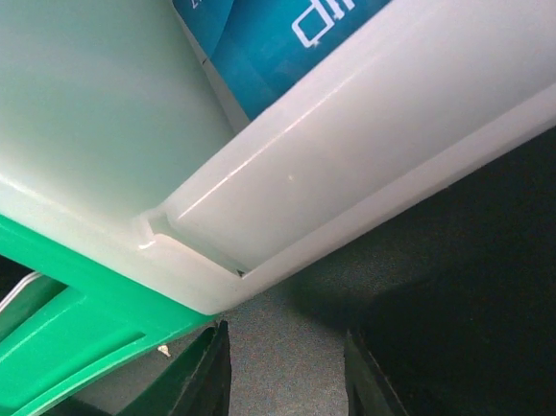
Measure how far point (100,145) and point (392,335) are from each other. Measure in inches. 3.1 inches.
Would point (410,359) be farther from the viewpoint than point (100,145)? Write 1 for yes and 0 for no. 1
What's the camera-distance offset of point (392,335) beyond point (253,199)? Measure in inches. 1.3 inches.
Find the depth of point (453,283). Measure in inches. 3.3 inches.
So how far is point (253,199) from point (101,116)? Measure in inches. 1.3 inches.
